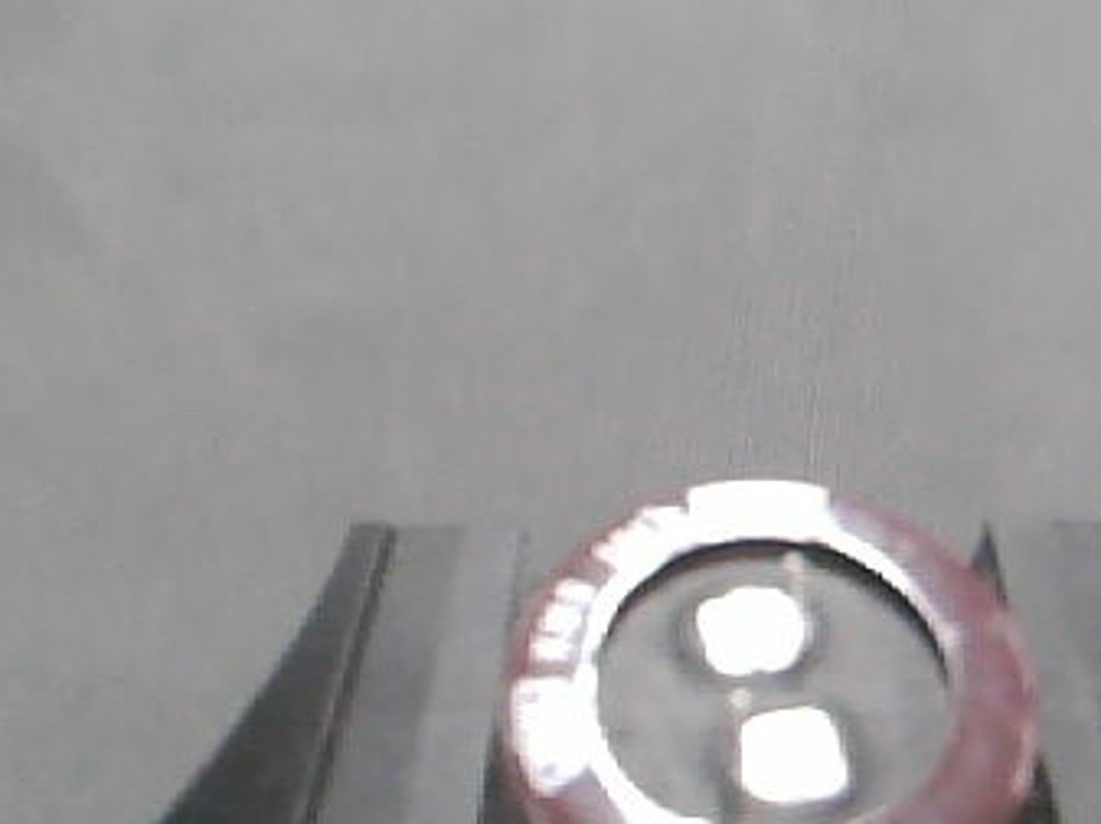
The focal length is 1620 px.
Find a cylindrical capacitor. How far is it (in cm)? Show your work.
Location: (769, 698)
Edges: (504, 760), (1034, 760)
Size in pixels = 1034 − 504 = 530 px
Real size ≈ 2.8 cm
Distance = focal length × real size / size in pixels = 1620 × 2.8 / 530 = 8.6 cm
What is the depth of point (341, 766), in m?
0.086
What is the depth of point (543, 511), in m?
0.477
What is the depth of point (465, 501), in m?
0.478
